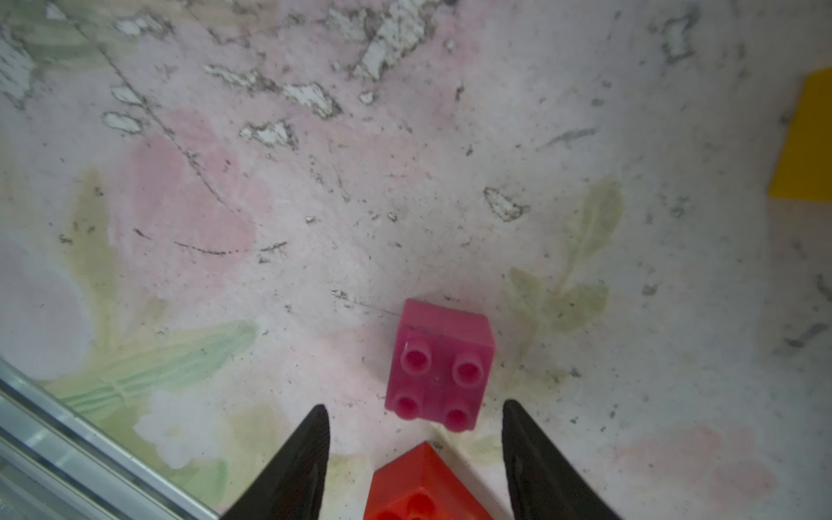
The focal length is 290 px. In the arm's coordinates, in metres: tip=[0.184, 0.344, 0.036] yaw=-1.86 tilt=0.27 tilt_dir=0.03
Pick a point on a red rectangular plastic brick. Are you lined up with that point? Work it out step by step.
Red rectangular plastic brick: at (418, 490)
Where the gripper would land: (414, 421)
Offset right in the picture: about 0.002 m
Offset up in the picture: about -0.034 m
Picture right, in the arm's axes = (cos(yaw), sin(yaw)) = (cos(-1.86), sin(-1.86)) = (-0.285, -0.958)
Picture up, in the arm's axes = (-sin(yaw), cos(yaw)) = (0.958, -0.285)
Move = offset right * picture right + offset up * picture up = 0.002 * (-0.285, -0.958) + (-0.034) * (0.958, -0.285) = (-0.033, 0.008) m
New position = tip + move = (0.184, 0.344) + (-0.033, 0.008) = (0.151, 0.352) m
Length of the move = sqrt((-0.033)^2 + 0.008^2) = 0.034 m
Lined up (within 0.02 m)? 0.034 >= 0.02, so no
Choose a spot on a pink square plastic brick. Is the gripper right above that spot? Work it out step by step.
Pink square plastic brick: at (440, 365)
Where the gripper would land: (414, 421)
Offset right in the picture: about 0.008 m
Offset up in the picture: about 0.018 m
Picture right, in the arm's axes = (cos(yaw), sin(yaw)) = (cos(-1.86), sin(-1.86)) = (-0.285, -0.958)
Picture up, in the arm's axes = (-sin(yaw), cos(yaw)) = (0.958, -0.285)
Move = offset right * picture right + offset up * picture up = 0.008 * (-0.285, -0.958) + 0.018 * (0.958, -0.285) = (0.015, -0.013) m
New position = tip + move = (0.184, 0.344) + (0.015, -0.013) = (0.199, 0.331) m
Length of the move = sqrt(0.015^2 + (-0.013)^2) = 0.01985 m
Lined up (within 0.02 m)? 0.01985 < 0.02, so yes
